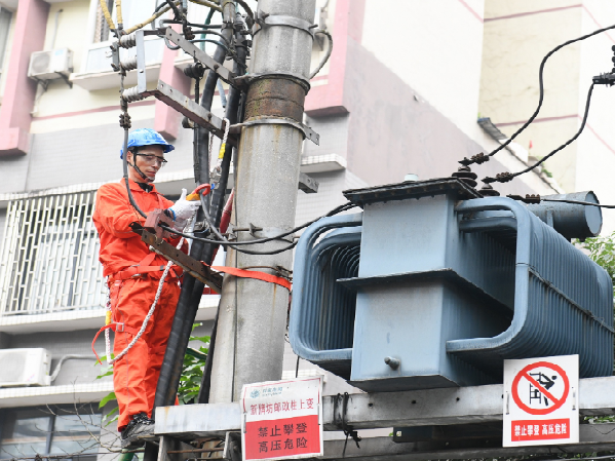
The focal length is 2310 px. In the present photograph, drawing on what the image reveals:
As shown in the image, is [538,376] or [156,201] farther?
[156,201]

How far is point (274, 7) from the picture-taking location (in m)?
15.7

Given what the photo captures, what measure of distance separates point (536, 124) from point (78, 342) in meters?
13.8

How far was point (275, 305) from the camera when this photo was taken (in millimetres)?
14673

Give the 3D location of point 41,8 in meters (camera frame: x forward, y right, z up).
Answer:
(36.54, -4.21, 3.51)

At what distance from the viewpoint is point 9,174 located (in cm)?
3445

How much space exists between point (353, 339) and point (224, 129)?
2.35 metres

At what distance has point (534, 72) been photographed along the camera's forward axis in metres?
42.6

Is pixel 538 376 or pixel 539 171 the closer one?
pixel 538 376

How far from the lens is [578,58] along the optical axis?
138 ft

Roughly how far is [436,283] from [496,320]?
3.75ft

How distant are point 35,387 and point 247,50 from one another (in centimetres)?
1517

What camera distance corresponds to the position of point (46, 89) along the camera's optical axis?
35.5 meters

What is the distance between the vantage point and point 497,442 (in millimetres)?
13821

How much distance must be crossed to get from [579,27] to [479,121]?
6.10m

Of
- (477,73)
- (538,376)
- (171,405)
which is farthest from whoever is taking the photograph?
(477,73)

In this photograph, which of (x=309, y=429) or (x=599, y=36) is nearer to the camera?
(x=309, y=429)

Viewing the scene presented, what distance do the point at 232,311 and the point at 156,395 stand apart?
0.78 metres

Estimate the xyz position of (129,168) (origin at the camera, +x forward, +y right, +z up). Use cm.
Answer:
(1784, -137, 48)

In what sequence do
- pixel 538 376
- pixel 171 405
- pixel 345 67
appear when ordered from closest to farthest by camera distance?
pixel 538 376 → pixel 171 405 → pixel 345 67

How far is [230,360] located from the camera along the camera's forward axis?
14.4m

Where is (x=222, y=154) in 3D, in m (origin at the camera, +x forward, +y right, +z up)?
(15.41, -0.57, 0.51)

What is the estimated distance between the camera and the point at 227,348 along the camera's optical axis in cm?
1447
